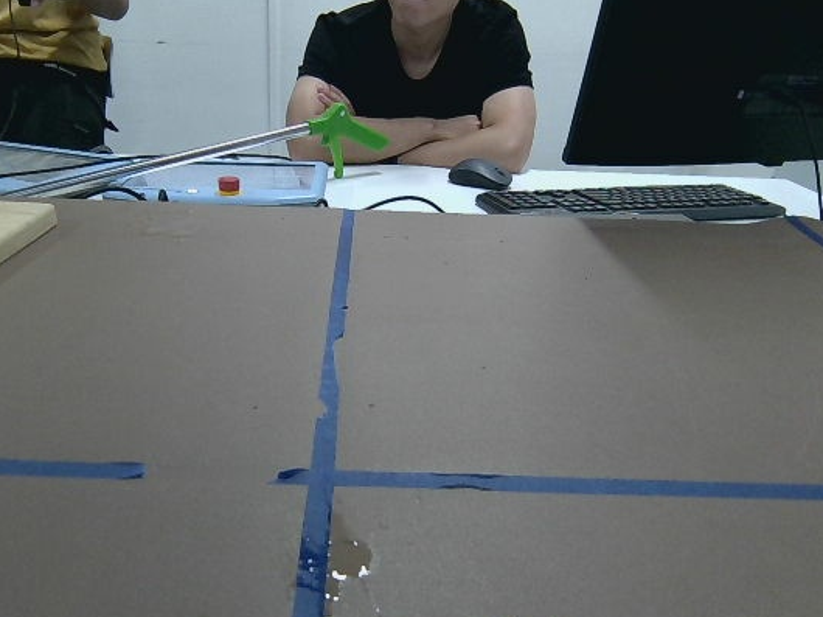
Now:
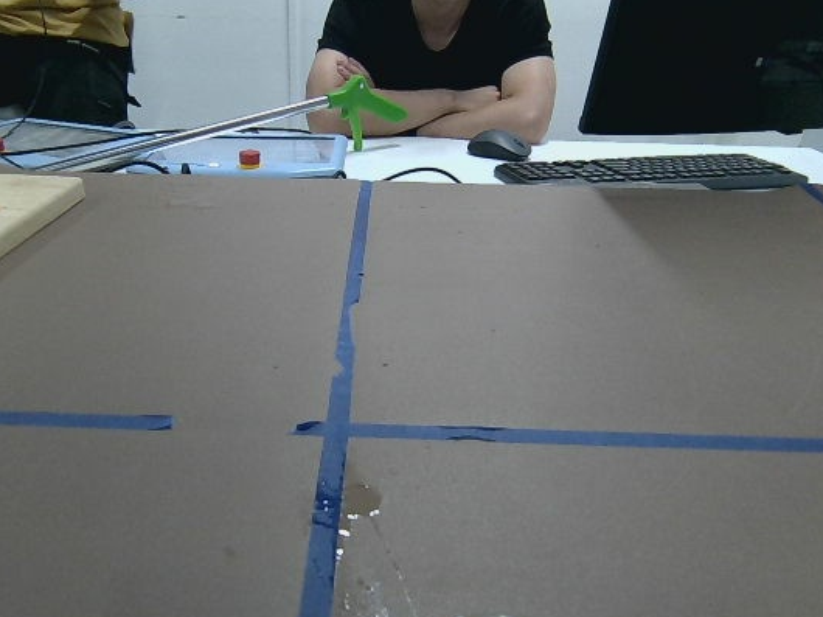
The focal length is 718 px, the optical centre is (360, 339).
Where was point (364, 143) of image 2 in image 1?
[344, 171]
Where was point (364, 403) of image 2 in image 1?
[350, 448]
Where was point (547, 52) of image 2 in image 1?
[527, 81]
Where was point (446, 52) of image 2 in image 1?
[426, 80]
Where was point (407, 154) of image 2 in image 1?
[388, 182]
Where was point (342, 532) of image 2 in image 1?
[329, 596]
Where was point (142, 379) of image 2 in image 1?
[112, 422]
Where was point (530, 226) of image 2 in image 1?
[517, 257]
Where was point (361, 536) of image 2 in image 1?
[349, 601]
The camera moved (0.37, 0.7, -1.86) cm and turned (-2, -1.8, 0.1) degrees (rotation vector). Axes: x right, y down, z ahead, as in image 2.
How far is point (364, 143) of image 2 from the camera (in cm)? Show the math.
Same point in image 1: (344, 171)
Lens distortion: small
Without the rotation = (344, 171) rotated by (2, 1.8, -0.1) degrees = (366, 144)
Disparity in x = 366 - 364 = 2 px, too small to triangulate
Depth by eye ~ 125.4 cm
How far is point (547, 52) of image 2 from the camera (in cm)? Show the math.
Same point in image 1: (527, 81)
Lens distortion: small
Without the rotation = (527, 81) rotated by (2, 1.8, -0.1) degrees = (553, 50)
Disparity in x = 553 - 547 = 6 px, too small to triangulate
Depth by eye ~ 132.8 cm
